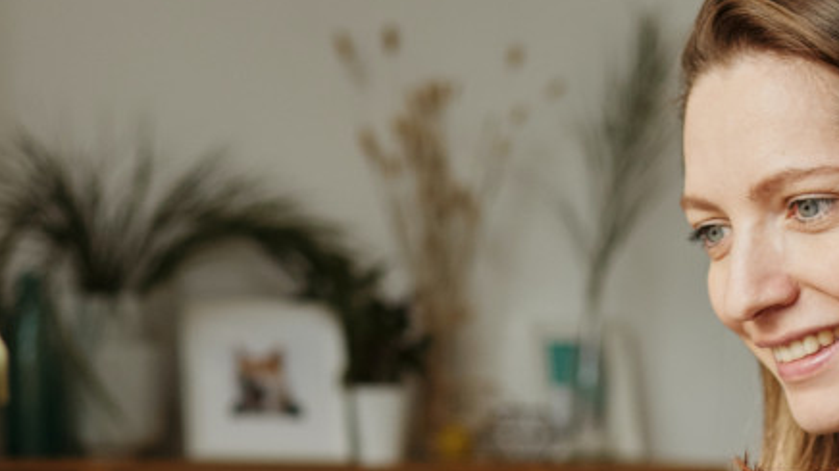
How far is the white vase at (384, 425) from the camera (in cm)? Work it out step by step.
Edge pixels: (380, 383), (380, 467)
Real span ≈ 16.2 cm
Apparent span = 467 - 383 = 84 px
Focal length ≈ 1830 px
Distance from the camera = focal length × real span / apparent span = 1830 × 16.2 / 84 = 352.9 cm
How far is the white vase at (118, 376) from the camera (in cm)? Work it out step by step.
Edge pixels: (118, 298), (125, 454)
Real span ≈ 28.7 cm
Apparent span = √((125 - 118)² + (454 - 298)²) = 156 px
Distance from the camera = focal length × real span / apparent span = 1830 × 28.7 / 156 = 336.7 cm
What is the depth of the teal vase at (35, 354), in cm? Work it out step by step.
Edge pixels: (39, 275), (39, 456)
Real span ≈ 32.5 cm
Apparent span = 456 - 275 = 181 px
Distance from the camera = focal length × real span / apparent span = 1830 × 32.5 / 181 = 328.6 cm
